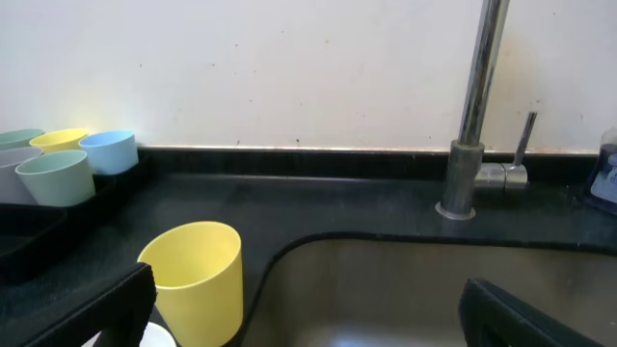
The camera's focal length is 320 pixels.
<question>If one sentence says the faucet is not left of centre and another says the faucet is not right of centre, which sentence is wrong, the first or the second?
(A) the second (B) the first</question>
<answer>A</answer>
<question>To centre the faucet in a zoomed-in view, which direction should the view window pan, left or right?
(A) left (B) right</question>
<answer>B</answer>
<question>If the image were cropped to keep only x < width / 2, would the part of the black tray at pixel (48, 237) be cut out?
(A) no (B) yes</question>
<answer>A</answer>
